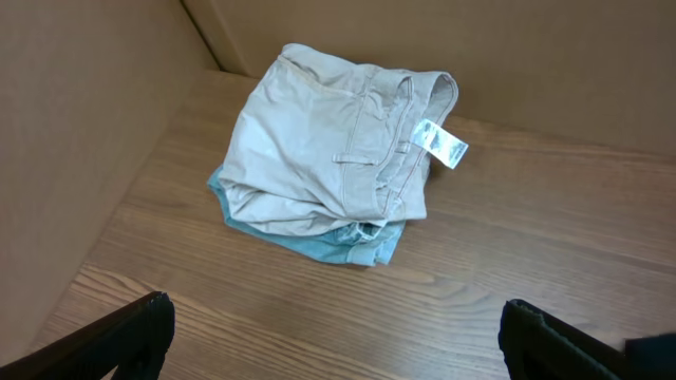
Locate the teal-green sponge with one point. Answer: Not in frame.
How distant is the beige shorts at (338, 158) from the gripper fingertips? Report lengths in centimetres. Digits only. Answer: 33.0
